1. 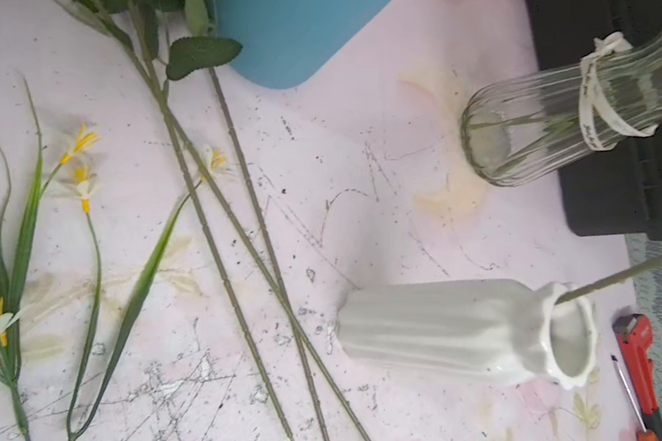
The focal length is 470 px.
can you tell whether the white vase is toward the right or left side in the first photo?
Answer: right
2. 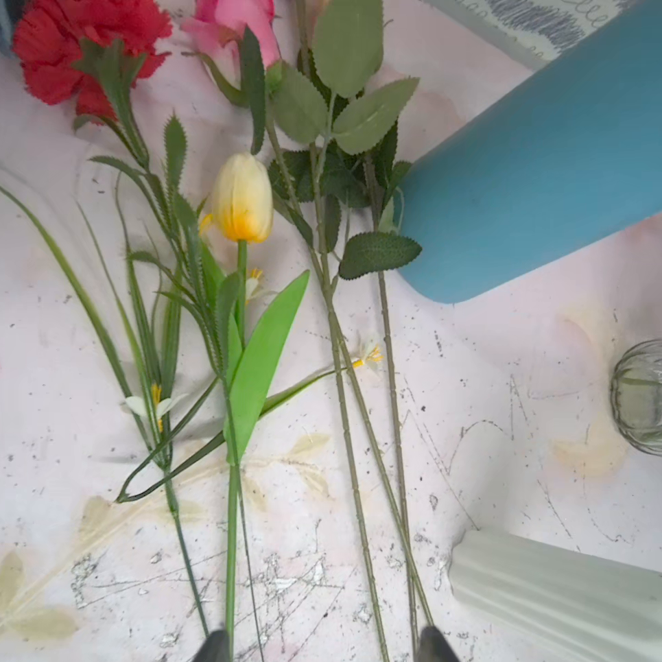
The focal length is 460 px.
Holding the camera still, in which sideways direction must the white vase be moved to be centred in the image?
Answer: left
